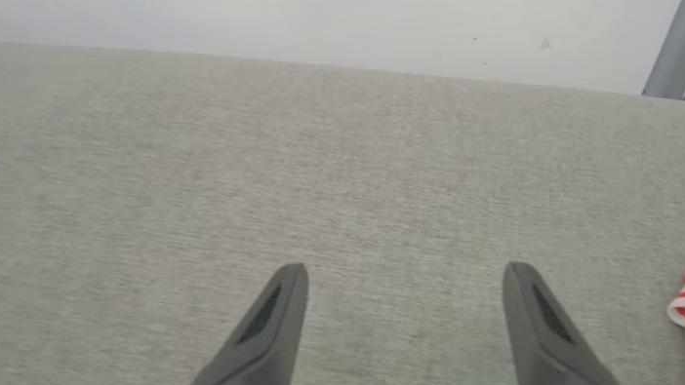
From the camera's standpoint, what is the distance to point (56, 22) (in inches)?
21.11

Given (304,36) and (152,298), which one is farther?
(304,36)

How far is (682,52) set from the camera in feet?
1.352

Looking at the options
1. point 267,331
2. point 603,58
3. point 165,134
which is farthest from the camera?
point 603,58

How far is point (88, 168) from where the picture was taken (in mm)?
235

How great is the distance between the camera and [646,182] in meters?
0.216

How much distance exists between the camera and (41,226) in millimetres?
209

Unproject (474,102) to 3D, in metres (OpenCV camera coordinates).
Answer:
(0.077, -0.052, 0.273)

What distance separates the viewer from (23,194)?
0.224m

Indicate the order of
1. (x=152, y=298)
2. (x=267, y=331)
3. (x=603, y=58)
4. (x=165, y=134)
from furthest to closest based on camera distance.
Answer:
1. (x=603, y=58)
2. (x=165, y=134)
3. (x=152, y=298)
4. (x=267, y=331)

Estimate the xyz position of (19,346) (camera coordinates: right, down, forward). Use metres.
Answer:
(-0.108, 0.052, 0.170)

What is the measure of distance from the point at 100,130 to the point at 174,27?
0.293 m

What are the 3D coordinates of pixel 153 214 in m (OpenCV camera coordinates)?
(-0.078, 0.009, 0.210)

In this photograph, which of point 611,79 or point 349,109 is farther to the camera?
point 611,79

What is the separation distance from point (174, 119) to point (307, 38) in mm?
260

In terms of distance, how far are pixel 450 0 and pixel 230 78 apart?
0.238 metres

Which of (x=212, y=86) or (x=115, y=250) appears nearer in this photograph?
(x=115, y=250)

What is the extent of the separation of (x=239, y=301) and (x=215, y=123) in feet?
0.383

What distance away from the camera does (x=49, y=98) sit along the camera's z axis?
0.945ft

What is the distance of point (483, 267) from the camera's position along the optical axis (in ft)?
0.599

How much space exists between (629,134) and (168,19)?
44.6 cm

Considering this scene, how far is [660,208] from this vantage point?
8.00 inches

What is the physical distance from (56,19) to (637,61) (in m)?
0.593
